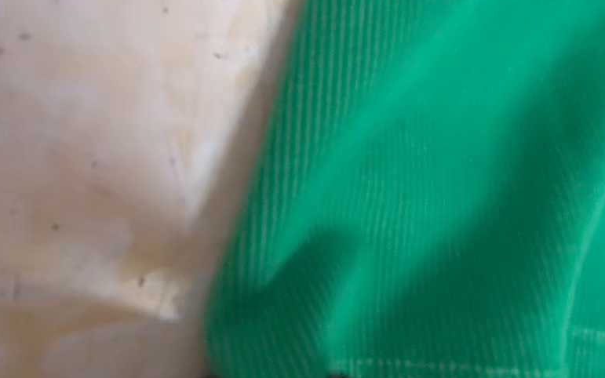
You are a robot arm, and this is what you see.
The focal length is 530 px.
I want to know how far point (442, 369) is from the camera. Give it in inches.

roughly 4.4 inches

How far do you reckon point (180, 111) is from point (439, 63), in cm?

roughly 5.2 centimetres

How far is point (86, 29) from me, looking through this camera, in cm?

roughly 7.3 centimetres

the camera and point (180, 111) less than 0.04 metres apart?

nope

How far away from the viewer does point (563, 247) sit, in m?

roughly 0.117 metres

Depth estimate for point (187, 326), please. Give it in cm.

roughly 9.5 centimetres

